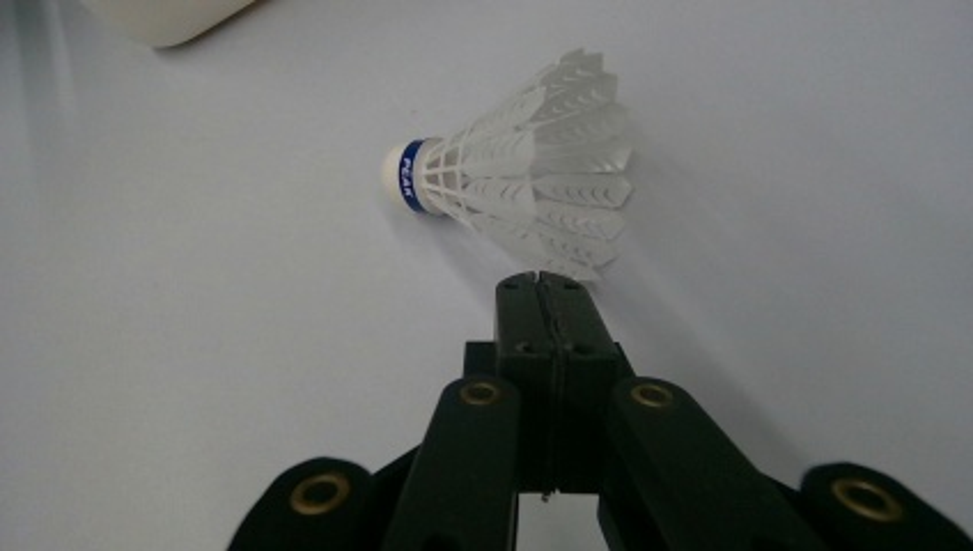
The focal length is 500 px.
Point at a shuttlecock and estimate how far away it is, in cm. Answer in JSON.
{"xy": [517, 187], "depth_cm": 12.0}
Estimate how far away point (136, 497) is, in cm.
16.2
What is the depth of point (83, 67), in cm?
27.7
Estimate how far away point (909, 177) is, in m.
0.15
